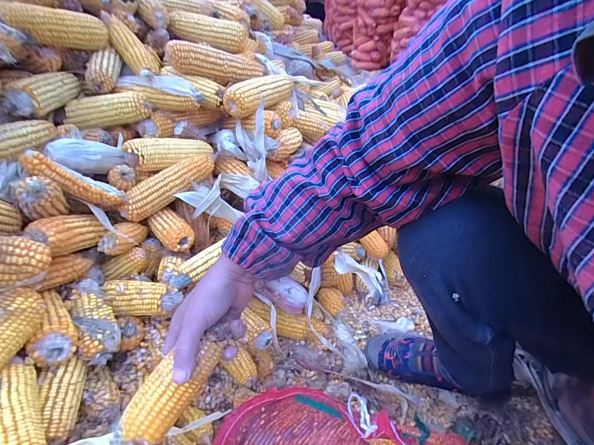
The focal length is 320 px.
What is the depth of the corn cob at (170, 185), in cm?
53.3
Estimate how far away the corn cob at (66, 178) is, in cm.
45.2
